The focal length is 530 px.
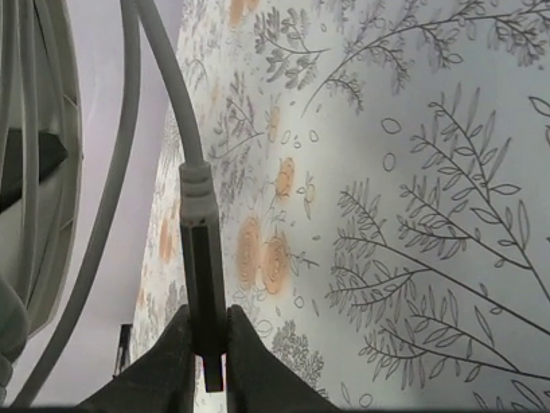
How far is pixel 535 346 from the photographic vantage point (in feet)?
0.356

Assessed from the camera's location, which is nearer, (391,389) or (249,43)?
(391,389)

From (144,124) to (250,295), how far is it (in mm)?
435

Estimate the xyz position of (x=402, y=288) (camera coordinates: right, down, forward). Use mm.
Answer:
(36, 23, 152)

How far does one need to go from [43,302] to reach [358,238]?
12.6 cm

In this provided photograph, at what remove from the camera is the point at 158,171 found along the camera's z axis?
2.055 ft

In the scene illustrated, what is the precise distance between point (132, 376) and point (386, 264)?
9.3 centimetres

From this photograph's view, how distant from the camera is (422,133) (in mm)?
154

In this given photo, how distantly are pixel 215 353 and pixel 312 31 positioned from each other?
15.8 centimetres

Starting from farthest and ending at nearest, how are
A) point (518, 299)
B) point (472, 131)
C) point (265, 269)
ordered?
point (265, 269) → point (472, 131) → point (518, 299)

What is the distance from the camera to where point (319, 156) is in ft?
0.703

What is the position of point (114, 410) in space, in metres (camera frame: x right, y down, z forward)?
(-0.023, 0.029, 0.072)

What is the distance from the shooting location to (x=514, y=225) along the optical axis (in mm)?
119

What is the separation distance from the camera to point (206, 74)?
0.429m

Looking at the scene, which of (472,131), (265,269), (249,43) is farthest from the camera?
(249,43)

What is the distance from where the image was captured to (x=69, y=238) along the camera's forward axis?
221mm

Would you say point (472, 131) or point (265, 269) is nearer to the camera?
point (472, 131)

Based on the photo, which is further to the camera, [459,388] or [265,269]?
[265,269]

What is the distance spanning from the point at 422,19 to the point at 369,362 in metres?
0.102

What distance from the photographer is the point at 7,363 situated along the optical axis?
4.06 inches

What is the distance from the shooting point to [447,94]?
0.146 meters

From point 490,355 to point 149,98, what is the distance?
58.5 cm

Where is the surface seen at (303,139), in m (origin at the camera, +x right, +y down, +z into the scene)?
(0.011, -0.028, 0.231)
